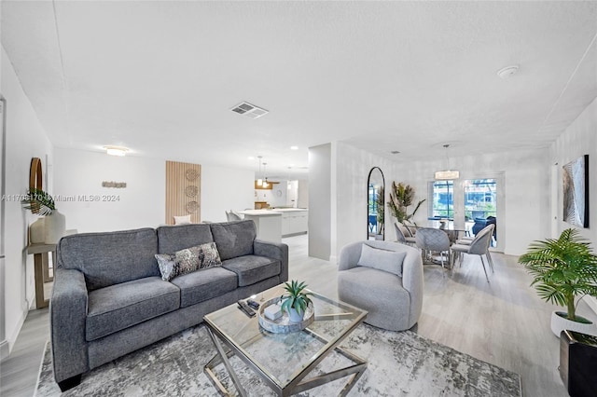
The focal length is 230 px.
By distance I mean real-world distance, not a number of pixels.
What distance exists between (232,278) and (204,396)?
1.08 meters

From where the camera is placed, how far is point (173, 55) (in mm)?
1837

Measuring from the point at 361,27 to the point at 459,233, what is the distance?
4762 millimetres

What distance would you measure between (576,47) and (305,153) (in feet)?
14.4

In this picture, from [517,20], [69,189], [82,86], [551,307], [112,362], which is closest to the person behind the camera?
[517,20]

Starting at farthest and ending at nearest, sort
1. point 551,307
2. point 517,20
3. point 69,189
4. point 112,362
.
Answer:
point 69,189 > point 551,307 > point 112,362 > point 517,20

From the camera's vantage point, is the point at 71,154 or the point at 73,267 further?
the point at 71,154

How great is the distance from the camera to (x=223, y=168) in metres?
8.42

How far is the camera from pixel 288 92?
2.46 m

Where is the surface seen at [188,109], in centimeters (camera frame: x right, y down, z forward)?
(-140, -114, 296)

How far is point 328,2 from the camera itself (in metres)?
1.34

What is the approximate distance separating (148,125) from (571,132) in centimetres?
637

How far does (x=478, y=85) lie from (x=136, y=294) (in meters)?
3.68

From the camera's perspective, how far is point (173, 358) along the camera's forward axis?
72.8 inches

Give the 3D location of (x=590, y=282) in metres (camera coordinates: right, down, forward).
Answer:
(2.53, 0.73, 2.00)

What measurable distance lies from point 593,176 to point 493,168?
336 cm

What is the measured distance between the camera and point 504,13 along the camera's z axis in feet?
4.61

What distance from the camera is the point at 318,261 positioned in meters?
4.70

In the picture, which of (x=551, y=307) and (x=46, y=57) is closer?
(x=46, y=57)

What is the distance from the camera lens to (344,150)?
482 cm

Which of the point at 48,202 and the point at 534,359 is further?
the point at 48,202

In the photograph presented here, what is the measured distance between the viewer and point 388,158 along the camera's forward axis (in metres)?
6.55

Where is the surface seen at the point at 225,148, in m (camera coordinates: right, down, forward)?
(-1.67, -1.14, 5.29)
